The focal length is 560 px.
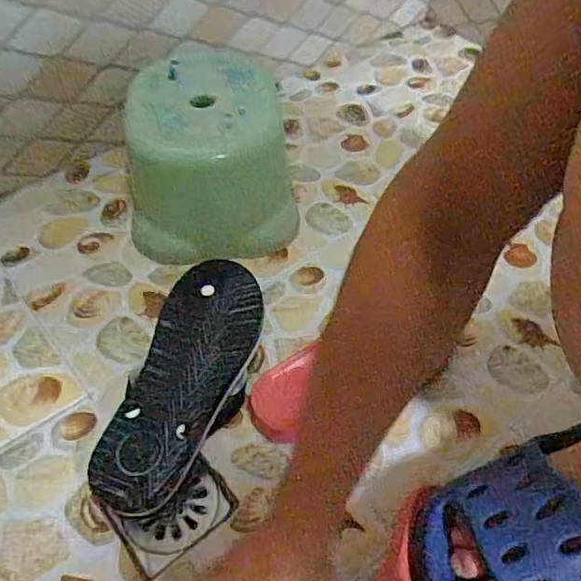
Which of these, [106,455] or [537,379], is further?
[537,379]

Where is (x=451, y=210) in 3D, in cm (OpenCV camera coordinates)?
(8.9, -4.4, 30.7)

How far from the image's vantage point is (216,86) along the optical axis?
26.22 inches

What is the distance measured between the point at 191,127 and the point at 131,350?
25.5 centimetres

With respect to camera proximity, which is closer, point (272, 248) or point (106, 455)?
point (106, 455)

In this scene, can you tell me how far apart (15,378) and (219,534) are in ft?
0.889

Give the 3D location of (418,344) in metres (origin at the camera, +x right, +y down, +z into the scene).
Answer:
(0.080, 0.034, 0.346)

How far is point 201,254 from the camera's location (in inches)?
26.40

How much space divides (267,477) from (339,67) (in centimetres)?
72.2

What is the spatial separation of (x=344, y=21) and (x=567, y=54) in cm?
78.3

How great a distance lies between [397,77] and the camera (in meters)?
0.955

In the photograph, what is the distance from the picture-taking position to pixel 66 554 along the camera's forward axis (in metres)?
0.469

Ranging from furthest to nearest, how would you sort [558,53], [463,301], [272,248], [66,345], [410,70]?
[410,70]
[272,248]
[66,345]
[463,301]
[558,53]

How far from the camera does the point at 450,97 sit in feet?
3.024

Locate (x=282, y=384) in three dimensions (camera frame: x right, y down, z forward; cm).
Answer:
(-0.8, 9.2, 53.9)

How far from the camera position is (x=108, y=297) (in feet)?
2.104

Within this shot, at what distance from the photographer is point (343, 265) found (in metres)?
0.676

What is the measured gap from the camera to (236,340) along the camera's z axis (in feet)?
1.832

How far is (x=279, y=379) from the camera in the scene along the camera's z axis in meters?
0.544

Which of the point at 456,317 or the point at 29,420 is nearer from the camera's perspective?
the point at 456,317

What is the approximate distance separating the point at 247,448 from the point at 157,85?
1.455 ft

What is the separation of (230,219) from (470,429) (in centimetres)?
34.6

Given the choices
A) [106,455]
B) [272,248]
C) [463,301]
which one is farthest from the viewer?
[272,248]
